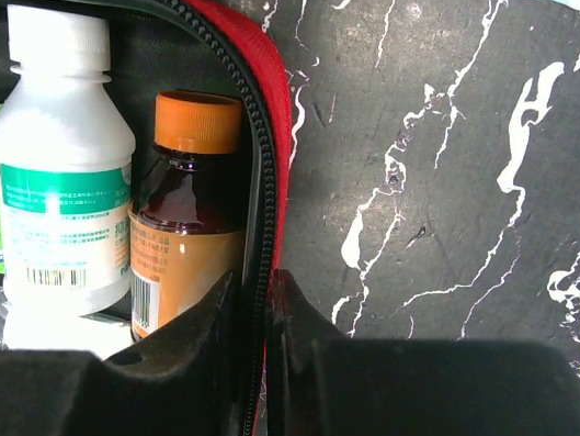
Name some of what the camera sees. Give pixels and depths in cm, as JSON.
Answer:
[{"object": "green label", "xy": [63, 180], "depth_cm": 13.2}, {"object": "orange cap", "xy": [197, 124], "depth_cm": 13.3}]

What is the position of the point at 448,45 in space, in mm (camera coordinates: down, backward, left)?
(-64, -164, -59)

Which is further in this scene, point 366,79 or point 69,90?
point 366,79

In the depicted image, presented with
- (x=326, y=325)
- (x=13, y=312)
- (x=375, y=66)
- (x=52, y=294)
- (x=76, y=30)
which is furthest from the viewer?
(x=13, y=312)

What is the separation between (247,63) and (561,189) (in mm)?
159

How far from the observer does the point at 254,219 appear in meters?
0.099

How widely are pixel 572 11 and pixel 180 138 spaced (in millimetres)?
147

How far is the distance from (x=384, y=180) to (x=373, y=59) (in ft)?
0.160

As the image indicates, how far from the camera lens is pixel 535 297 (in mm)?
206

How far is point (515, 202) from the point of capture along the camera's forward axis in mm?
188

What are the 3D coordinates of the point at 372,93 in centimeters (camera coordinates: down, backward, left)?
(-4.8, -17.1, -3.2)

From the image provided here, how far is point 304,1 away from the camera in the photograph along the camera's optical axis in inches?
6.23

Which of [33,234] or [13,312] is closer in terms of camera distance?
[33,234]

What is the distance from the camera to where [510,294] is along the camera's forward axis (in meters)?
0.206

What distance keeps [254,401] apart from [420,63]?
13.4cm

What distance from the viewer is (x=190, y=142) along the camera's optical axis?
5.30 inches

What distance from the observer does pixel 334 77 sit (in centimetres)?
16.9

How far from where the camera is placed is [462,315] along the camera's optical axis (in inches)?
8.29
